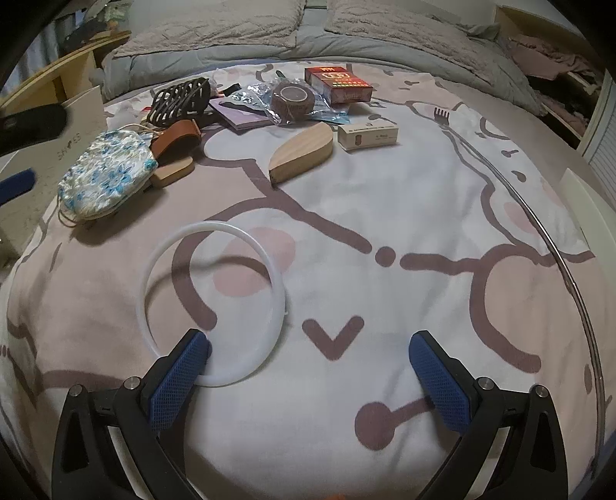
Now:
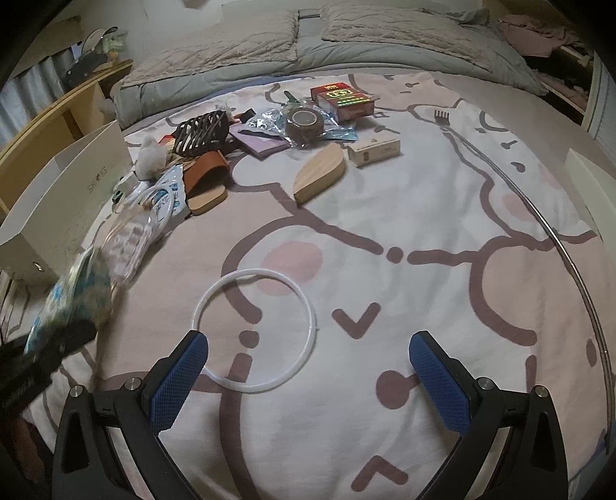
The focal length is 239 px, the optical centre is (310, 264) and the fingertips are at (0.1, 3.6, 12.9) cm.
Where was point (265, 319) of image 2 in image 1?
[220, 324]
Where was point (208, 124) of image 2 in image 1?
[187, 91]
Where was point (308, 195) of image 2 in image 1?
[287, 175]
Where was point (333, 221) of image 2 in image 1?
[314, 207]
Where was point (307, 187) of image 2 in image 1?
[285, 165]
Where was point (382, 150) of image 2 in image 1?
[377, 135]
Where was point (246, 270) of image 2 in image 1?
[205, 256]
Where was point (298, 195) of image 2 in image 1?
[275, 174]
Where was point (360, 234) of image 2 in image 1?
[345, 226]
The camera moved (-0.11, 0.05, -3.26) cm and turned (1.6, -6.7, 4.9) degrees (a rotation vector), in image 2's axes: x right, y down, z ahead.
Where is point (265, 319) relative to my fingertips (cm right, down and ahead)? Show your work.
Same point in image 1: (220, 324)
Lens distortion: too large to triangulate
Depth by eye ≈ 14.3 cm
Right of the camera = (x - centre x) * depth / focal length = (265 - 310) * 14.3 / 239 = -2.7 cm
Down from the camera = (y - centre y) * depth / focal length = (319 - 264) * 14.3 / 239 = 3.3 cm
Offset = (right, down, depth) - fingertips = (-2.7, 3.3, 14.3) - (0.1, 3.6, 12.9) = (-2.8, -0.3, 1.4) cm
Would the fingertips close on that exact spot? maybe
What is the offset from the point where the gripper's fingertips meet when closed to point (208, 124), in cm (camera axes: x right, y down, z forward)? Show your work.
Same point in image 1: (187, 91)
Lens distortion: too large to triangulate
Depth by eye ≈ 23.8 cm
Right of the camera ≈ -12.6 cm
Down from the camera ≈ -17.4 cm
Offset = (right, down, depth) - fingertips = (-12.6, -17.4, 23.8) - (0.1, 3.6, 12.9) = (-12.7, -21.0, 10.9) cm
Would the fingertips close on that exact spot? no
